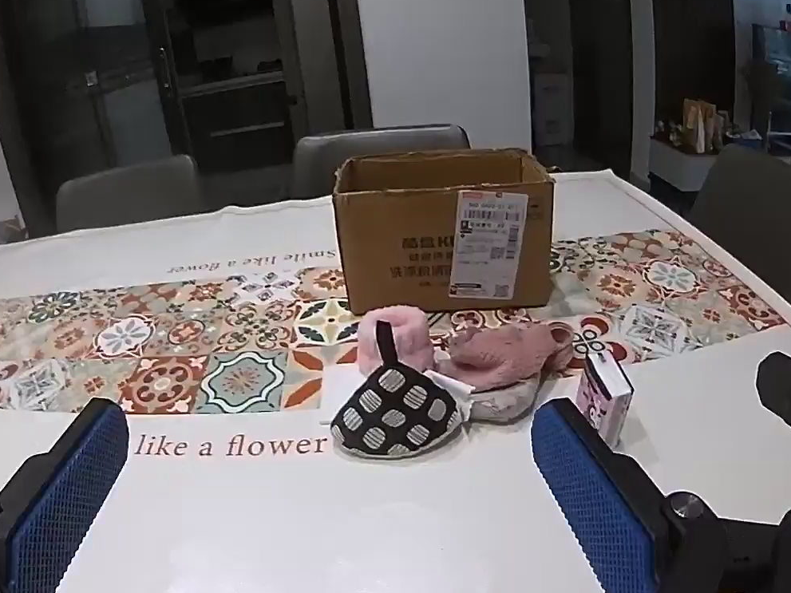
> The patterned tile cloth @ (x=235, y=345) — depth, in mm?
about 550 millimeters
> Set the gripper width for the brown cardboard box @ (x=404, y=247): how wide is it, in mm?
about 229 millimeters
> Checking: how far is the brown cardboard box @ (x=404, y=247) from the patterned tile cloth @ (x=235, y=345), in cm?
about 21.9 centimeters
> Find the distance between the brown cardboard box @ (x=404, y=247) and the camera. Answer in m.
about 0.517 meters
